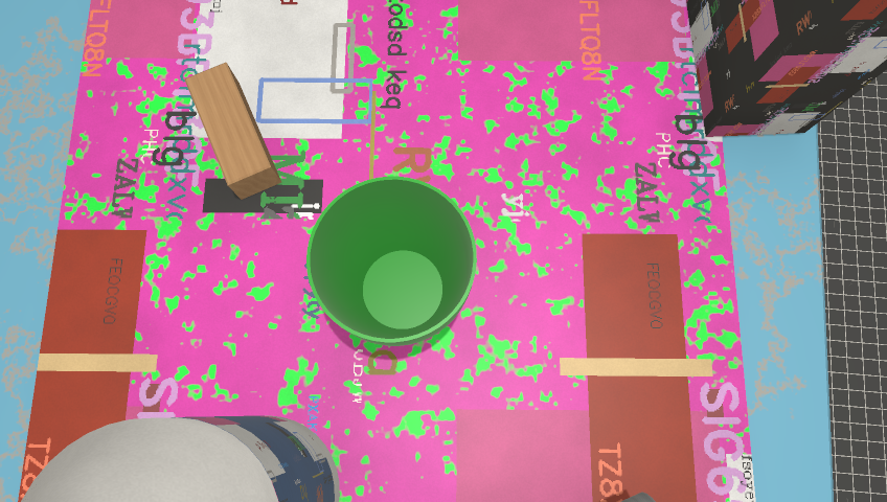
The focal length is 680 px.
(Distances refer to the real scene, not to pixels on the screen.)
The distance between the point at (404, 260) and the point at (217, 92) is 11.8 cm.
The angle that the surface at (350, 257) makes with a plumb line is 15 deg.
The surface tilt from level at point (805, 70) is 90 deg.
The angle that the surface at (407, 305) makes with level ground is 0 deg.
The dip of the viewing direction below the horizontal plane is 77 deg.
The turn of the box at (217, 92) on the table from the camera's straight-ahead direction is 24 deg.
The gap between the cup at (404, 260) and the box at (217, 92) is 5.2 cm.
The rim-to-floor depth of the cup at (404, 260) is 6.8 cm.
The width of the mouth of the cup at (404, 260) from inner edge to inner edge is 6.0 cm.
